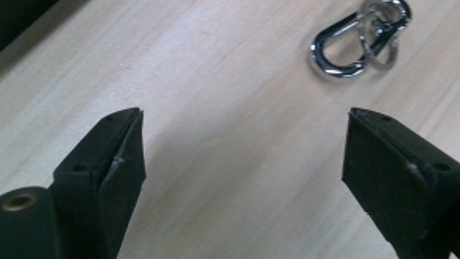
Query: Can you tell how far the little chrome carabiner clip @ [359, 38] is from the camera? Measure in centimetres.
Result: Approximately 14.4 centimetres.
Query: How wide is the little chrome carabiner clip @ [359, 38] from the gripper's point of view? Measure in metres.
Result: Approximately 0.028 metres.
